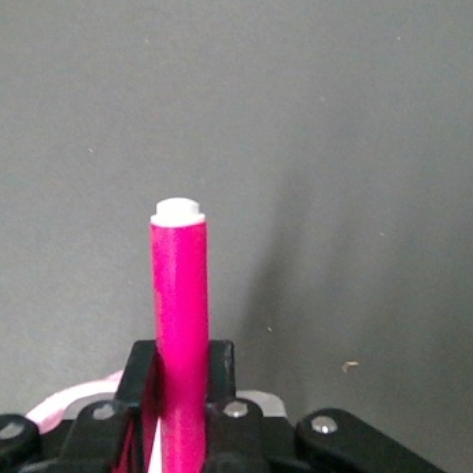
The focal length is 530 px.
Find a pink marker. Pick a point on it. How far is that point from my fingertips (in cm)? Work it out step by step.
Where the fingertips would meet: at (184, 396), depth ~ 16.4 cm
Pink marker: at (178, 231), depth ~ 14.3 cm
Forward = object depth - fingertip depth = 14.3 - 16.4 = -2.1 cm
Right of the fingertips ~ 0.0 cm
Down from the fingertips ~ -5.3 cm
Straight-line distance = sqrt(forward**2 + right**2 + down**2) = sqrt((-2.1)**2 + 0.0**2 + (-5.3)**2) = 5.7 cm
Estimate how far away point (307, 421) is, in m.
0.114
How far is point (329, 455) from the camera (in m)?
0.102
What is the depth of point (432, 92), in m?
0.306
